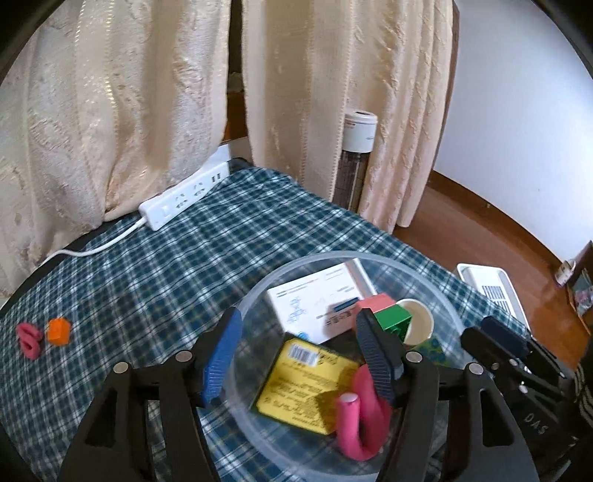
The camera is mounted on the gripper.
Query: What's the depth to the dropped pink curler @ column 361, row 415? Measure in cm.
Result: ~11.8 cm
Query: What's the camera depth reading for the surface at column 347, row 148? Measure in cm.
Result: ~50.8 cm
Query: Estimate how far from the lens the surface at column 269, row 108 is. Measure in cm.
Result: ~43.6 cm
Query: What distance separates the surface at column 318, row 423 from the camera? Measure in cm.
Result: ~12.3 cm
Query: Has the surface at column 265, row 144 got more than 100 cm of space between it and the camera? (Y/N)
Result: N
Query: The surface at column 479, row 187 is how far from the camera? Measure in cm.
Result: ~169.8 cm
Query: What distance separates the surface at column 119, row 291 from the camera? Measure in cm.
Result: ~22.8 cm
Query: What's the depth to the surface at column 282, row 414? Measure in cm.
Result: ~12.4 cm
